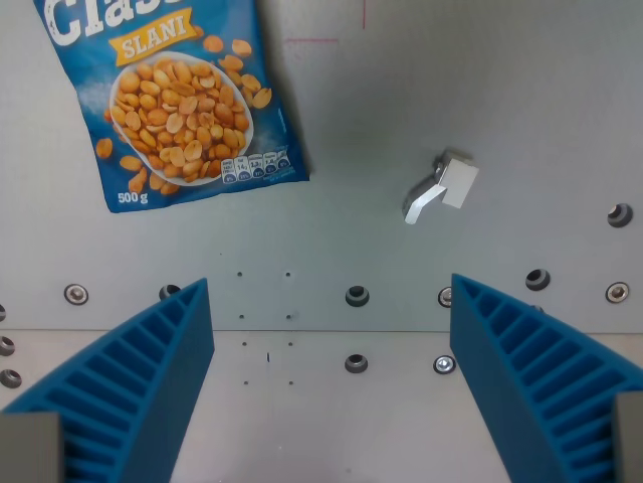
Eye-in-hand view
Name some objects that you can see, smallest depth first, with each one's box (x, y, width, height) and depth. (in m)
blue peanut bag: [34, 0, 274, 212], 0.370 m
white metal bracket: [403, 150, 76, 74], 0.397 m

